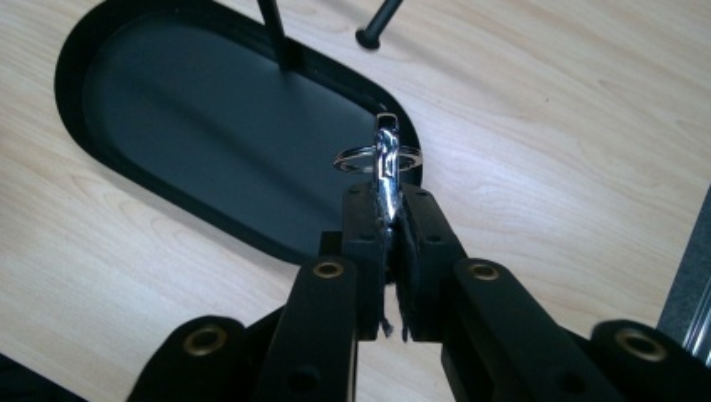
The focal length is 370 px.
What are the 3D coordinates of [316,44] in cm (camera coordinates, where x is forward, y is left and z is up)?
(31.9, 3.4, 13.7)

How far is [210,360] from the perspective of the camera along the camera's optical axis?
0.054 metres

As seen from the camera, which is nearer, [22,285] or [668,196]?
[22,285]

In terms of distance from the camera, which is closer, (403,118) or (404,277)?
(404,277)

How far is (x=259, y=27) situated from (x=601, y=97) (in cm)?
30.3

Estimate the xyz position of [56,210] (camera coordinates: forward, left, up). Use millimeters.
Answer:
(293, 242, -8)

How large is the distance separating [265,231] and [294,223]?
2.4 cm

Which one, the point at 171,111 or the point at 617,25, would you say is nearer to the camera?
the point at 171,111

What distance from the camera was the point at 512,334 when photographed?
0.186 feet

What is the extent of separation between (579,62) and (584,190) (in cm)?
11.5

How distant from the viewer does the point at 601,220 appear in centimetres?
30.3

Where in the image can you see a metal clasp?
[384, 158]

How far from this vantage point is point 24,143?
29.9 cm

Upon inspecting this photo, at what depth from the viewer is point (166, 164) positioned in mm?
298

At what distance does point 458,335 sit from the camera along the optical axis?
0.072 m

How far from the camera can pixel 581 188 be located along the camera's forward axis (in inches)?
12.05

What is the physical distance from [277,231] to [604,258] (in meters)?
0.269

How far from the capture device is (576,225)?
302 millimetres
